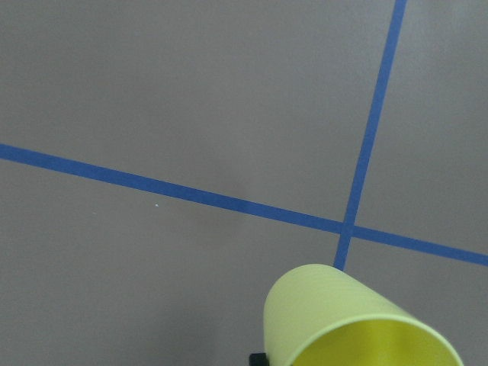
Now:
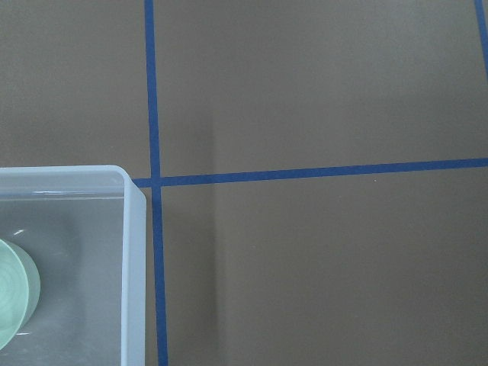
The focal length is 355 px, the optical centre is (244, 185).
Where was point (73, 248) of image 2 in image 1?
out of view
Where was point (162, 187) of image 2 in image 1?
out of view
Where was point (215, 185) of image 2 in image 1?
out of view
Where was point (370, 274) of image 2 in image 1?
[95, 334]
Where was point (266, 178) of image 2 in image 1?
out of view
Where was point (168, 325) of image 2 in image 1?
out of view
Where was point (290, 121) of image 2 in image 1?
[46, 71]
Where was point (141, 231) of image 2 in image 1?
out of view
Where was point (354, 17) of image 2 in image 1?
out of view
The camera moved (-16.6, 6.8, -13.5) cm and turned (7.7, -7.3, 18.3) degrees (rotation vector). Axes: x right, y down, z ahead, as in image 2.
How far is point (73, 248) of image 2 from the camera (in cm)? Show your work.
Match in image 1: out of view, so can't triangulate
Depth ~ 36.4 cm
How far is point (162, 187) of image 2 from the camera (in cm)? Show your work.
Match in image 1: out of view, so can't triangulate
Depth ~ 37.8 cm
